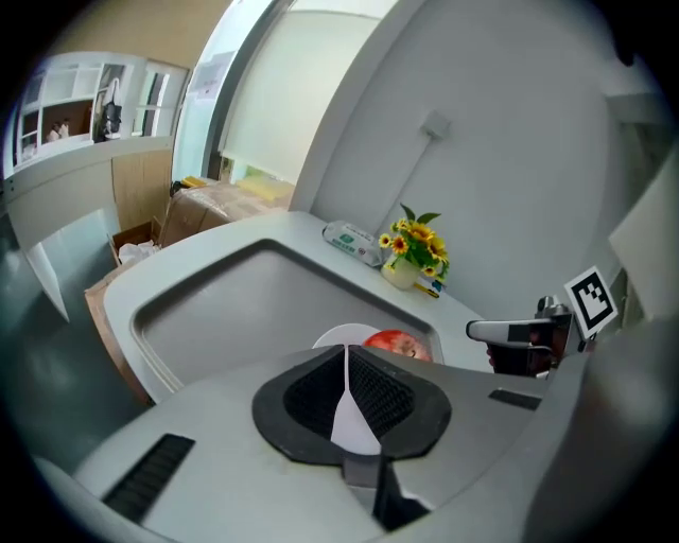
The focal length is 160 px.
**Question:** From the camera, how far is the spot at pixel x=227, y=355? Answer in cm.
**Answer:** Somewhere near 13.1 centimeters.

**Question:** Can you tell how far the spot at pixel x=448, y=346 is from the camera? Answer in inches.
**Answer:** Around 12.1 inches.

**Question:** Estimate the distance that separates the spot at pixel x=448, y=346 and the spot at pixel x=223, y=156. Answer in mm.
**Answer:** roughly 1631 millimeters

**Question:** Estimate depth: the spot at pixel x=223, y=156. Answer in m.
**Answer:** 0.886 meters.

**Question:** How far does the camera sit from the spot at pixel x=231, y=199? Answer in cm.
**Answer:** 50.5 centimeters from the camera.

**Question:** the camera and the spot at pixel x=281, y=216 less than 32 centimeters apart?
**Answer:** no

